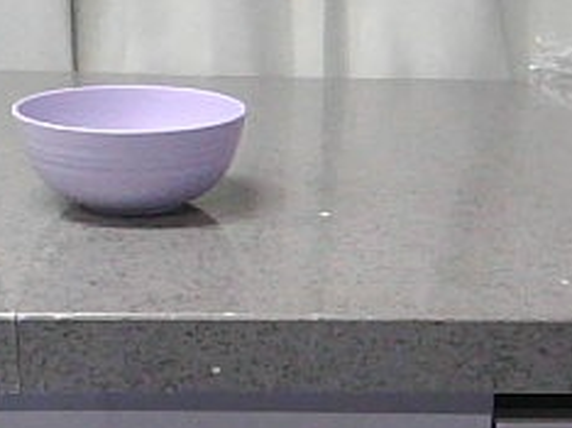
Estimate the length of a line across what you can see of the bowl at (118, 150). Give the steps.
Actual span ≈ 11.3 cm
Edge pixels: (28, 150), (233, 150)
Span in pixels = 233 - 28 = 205 px
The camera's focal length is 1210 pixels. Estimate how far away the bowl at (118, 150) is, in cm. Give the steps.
Distance from the camera = focal length * actual span / span in pixels = 1210 * 11.3 / 205 = 66.7 cm
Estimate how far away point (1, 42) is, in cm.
112.6
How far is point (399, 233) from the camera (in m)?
0.68
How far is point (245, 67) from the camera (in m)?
1.15
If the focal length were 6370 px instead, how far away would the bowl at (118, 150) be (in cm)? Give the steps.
Distance from the camera = focal length * actual span / span in pixels = 6370 * 11.3 / 205 = 351.1 cm
